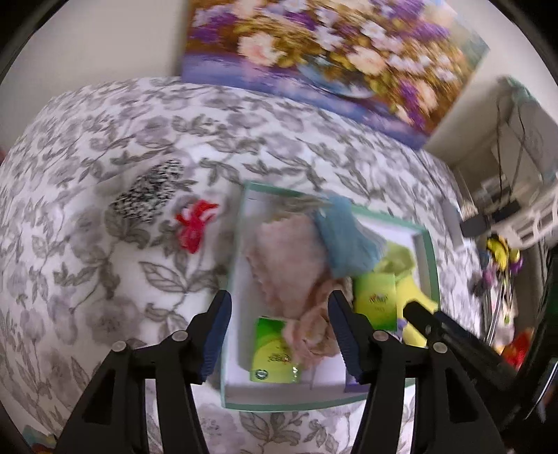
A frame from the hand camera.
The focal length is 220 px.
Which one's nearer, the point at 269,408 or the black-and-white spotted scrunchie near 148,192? The point at 269,408.
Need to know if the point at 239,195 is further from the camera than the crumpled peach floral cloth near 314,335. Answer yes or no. Yes.
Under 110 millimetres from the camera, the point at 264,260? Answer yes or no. No.
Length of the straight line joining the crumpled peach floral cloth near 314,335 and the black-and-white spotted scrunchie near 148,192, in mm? 222 millimetres.
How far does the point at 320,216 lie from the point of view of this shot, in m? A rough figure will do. 0.21 metres.
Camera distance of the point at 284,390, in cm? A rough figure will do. 18 centimetres.
